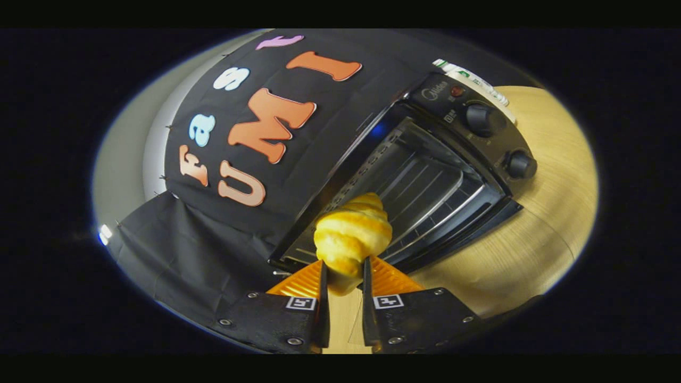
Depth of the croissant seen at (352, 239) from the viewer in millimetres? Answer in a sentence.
Along the camera's viewing axis, the croissant seen at (352, 239) is 133 millimetres out.
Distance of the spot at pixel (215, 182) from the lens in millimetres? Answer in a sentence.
The depth at the spot at pixel (215, 182) is 845 millimetres.
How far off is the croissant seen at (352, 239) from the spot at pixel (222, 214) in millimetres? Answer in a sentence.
A string stretched from the spot at pixel (222, 214) to the croissant seen at (352, 239) would measure 1202 millimetres.
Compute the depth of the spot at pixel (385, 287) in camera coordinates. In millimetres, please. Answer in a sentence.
Seen from the camera, the spot at pixel (385, 287) lies at a depth of 88 millimetres.
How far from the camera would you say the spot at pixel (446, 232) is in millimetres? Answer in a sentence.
The range from the camera to the spot at pixel (446, 232) is 169 millimetres.
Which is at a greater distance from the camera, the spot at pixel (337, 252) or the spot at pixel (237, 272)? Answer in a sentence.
Between the spot at pixel (337, 252) and the spot at pixel (237, 272), the object deeper in the scene is the spot at pixel (237, 272).
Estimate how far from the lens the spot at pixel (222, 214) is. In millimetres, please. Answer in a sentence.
Relative to the camera, the spot at pixel (222, 214) sits at a depth of 980 millimetres.
